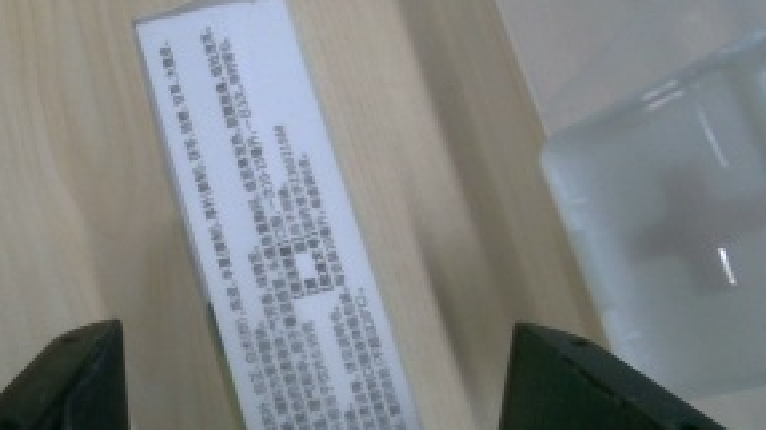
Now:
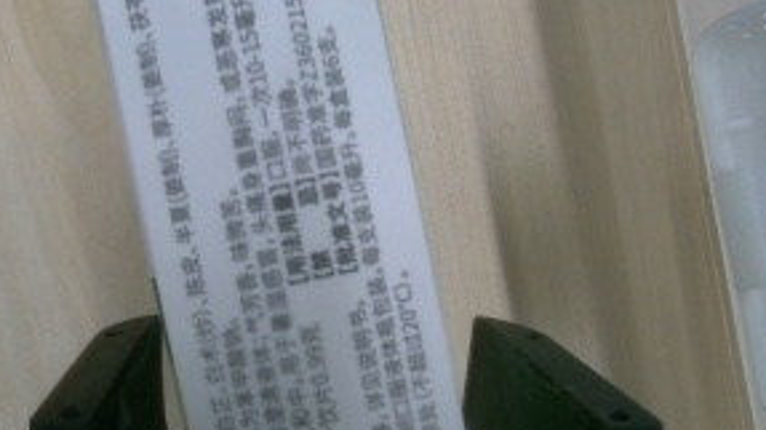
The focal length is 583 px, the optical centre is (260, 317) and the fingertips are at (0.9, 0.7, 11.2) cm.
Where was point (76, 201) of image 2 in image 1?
[100, 291]
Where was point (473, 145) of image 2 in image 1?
[409, 230]
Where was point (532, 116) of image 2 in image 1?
[450, 206]
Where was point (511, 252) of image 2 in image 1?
[447, 308]
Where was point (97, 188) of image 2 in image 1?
[119, 279]
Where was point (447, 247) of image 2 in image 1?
[397, 307]
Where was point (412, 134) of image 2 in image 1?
[362, 224]
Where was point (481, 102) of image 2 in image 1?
[411, 198]
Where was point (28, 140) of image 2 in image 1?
[62, 246]
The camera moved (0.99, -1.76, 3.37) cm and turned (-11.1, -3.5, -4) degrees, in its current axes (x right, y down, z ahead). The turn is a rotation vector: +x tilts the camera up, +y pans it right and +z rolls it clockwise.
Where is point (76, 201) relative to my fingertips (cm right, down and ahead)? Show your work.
In image 1: (100, 291)
Lens distortion: small
Corrected for the turn = (100, 291) rotated by (11.1, 3.5, 4) degrees = (140, 167)
Shift in x = 140 - 76 = 64 px
Pixels from centre = 140 - 260 = -120 px
Depth = (focal length * move right - pixels from centre * move ahead) / shift = (583 * 0.99 - (-120) * 3.37) / 64 = (577.17 - (-404.4)) / 64 = 981.57 / 64 = 15.3 cm
Right of the camera = (x - centre x) * depth / focal length = (76 - 260) * 15.3 / 583 = -4.8 cm
Down from the camera = (y - centre y) * depth / focal length = (201 - 317) * 15.3 / 583 = -3.0 cm
Offset = (right, down, depth) - fingertips = (-4.8, -3.0, 15.3) - (0.9, 0.7, 11.2) = (-5.7, -3.7, 4.1) cm
Between the fingers? no
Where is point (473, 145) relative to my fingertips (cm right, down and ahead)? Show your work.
In image 1: (409, 230)
Lens distortion: small
Corrected for the turn = (409, 230) rotated by (11.1, 3.5, 4) degrees = (466, 120)
Shift in y = 120 - 145 = -25 px
Pixels from centre = 120 - 317 = -197 px
Depth = (focal length * move down - pixels from centre * move ahead) / shift = (583 * (-1.76) - (-197) * 3.37) / (-25) = (-1026.08 - (-663.89)) / (-25) = -362.19 / (-25) = 14.5 cm
Right of the camera = (x - centre x) * depth / focal length = (473 - 260) * 14.5 / 583 = 5.3 cm
Down from the camera = (y - centre y) * depth / focal length = (145 - 317) * 14.5 / 583 = -4.3 cm
Offset = (right, down, depth) - fingertips = (5.3, -4.3, 14.5) - (0.9, 0.7, 11.2) = (4.4, -5.0, 3.3) cm
Between the fingers? no
